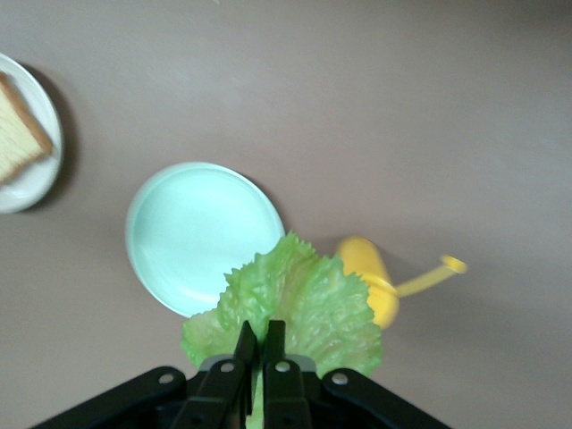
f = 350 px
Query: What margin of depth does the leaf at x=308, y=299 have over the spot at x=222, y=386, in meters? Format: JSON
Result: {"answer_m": 0.051}
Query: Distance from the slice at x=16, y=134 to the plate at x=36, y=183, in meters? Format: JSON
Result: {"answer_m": 0.064}
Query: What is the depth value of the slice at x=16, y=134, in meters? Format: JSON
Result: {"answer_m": 0.427}
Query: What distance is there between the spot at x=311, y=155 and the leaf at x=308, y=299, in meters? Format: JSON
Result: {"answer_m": 0.278}
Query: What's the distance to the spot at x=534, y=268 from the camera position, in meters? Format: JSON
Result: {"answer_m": 0.400}
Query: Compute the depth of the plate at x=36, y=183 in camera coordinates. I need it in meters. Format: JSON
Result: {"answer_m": 0.452}
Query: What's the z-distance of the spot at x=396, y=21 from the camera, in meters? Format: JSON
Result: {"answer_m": 0.374}
